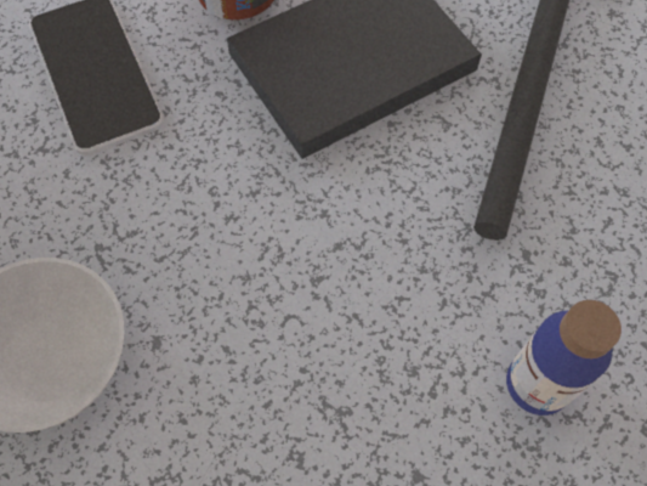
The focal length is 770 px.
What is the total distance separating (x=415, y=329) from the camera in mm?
549

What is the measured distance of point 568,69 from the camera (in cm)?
64.9

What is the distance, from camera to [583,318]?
0.429 meters

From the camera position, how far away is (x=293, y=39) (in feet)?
2.076

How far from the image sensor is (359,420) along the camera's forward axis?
1.708 ft

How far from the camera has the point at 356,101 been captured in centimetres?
60.6

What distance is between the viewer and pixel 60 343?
1.763ft

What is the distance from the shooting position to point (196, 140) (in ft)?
2.020
